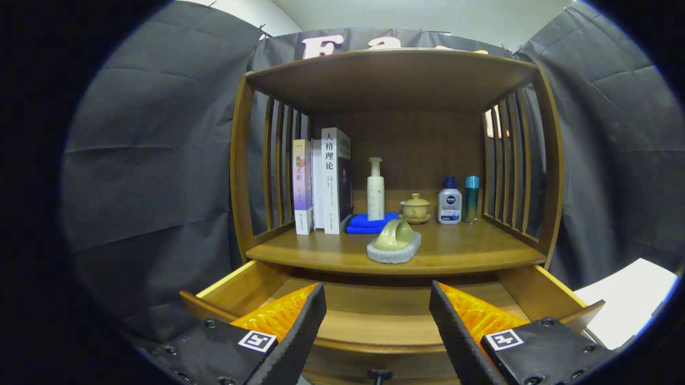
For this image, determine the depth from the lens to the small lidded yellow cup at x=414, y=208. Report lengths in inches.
20.2 inches
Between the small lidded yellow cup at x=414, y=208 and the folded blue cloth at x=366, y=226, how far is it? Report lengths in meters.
0.136 meters
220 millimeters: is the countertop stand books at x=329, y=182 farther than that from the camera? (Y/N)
Y
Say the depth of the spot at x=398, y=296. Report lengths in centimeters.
36.9 centimeters
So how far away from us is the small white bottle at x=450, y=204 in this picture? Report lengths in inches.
19.4 inches
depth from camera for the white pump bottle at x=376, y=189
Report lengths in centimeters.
52.6 centimeters
